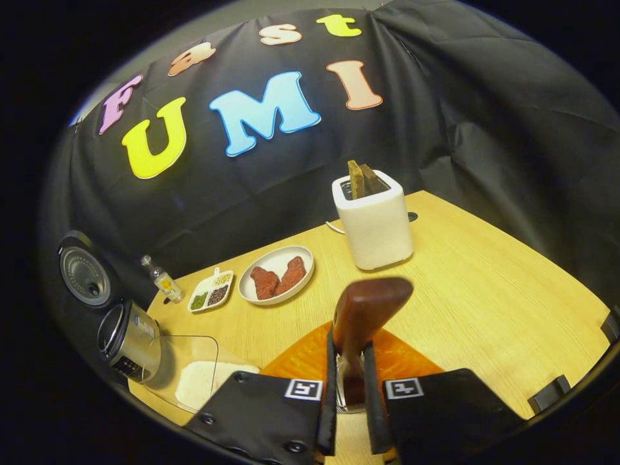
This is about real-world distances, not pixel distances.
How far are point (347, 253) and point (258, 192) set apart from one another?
0.435 m

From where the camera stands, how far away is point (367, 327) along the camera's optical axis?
8.0 cm

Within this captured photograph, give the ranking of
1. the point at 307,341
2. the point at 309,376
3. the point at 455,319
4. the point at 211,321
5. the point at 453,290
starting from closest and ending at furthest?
the point at 309,376
the point at 307,341
the point at 455,319
the point at 453,290
the point at 211,321

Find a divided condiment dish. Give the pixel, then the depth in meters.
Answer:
(212, 290), 0.525 meters

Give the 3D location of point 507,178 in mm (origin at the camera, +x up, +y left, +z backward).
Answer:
(217, -640, -431)

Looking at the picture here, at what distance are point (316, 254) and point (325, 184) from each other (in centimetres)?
34.9

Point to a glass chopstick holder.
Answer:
[345, 403]

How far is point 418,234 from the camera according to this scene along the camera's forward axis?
429 millimetres

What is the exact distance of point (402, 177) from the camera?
30.57 inches

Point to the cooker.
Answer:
[126,342]

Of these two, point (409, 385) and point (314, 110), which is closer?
point (409, 385)

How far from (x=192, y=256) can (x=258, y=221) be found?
0.342 m

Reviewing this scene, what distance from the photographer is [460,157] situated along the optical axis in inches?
23.80

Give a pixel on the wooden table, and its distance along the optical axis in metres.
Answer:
(500,297), 0.194 metres

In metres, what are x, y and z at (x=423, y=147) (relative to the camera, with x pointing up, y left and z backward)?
(0.409, -0.451, -0.700)

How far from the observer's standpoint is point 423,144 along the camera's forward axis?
2.267 ft

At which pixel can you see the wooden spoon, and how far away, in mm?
(367,310), 72 mm

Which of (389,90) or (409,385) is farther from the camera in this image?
(389,90)

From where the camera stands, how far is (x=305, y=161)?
0.709 m

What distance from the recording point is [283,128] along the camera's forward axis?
2.139 ft

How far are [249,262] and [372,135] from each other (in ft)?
2.224

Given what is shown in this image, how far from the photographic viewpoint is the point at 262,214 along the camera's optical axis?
30.04 inches

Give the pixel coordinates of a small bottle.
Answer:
[163,279]
